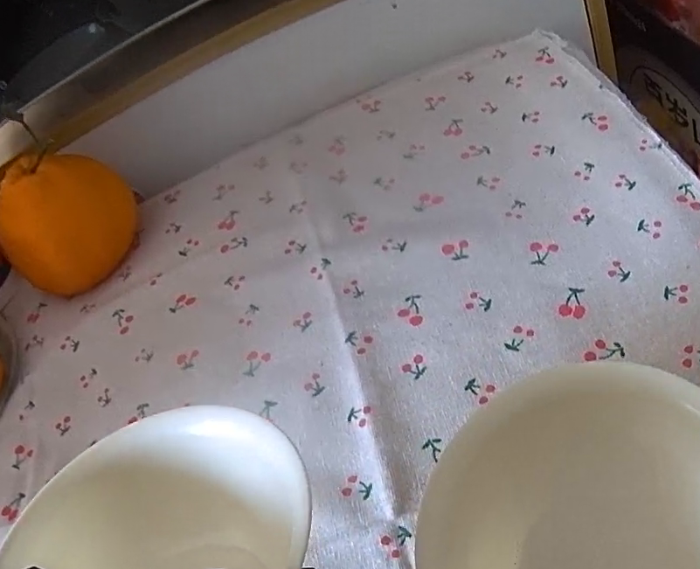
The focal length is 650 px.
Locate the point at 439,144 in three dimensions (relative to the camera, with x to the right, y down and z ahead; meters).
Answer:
(0.053, -0.084, 0.381)

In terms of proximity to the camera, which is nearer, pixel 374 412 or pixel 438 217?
pixel 374 412

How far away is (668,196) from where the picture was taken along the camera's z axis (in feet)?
0.953

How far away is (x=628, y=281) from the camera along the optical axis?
27.2 cm

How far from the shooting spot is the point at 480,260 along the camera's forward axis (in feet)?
1.013

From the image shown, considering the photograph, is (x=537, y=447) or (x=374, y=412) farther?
(x=374, y=412)

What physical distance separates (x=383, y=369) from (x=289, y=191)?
0.154 metres

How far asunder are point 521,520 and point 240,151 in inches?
12.98

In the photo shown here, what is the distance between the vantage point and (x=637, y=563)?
0.627ft

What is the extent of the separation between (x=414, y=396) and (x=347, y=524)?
0.062m

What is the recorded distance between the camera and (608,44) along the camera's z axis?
47.4 cm

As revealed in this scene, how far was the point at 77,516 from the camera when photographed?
16.4 centimetres

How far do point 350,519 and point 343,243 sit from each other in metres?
0.155

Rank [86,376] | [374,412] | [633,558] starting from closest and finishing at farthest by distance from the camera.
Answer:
[633,558]
[374,412]
[86,376]

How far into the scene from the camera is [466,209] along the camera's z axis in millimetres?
335

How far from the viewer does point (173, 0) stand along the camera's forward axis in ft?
1.150

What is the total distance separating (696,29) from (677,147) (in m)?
0.165

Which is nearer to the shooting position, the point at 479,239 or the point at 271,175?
the point at 479,239

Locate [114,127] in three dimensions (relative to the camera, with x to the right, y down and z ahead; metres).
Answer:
(-0.162, -0.118, 0.436)

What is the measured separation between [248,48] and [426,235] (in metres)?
0.196

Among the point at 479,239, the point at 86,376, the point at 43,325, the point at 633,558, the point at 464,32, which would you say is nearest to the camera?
the point at 633,558

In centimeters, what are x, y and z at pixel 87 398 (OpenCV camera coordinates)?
(-14.6, 6.1, 34.1)

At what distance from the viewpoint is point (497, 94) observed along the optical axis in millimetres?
394
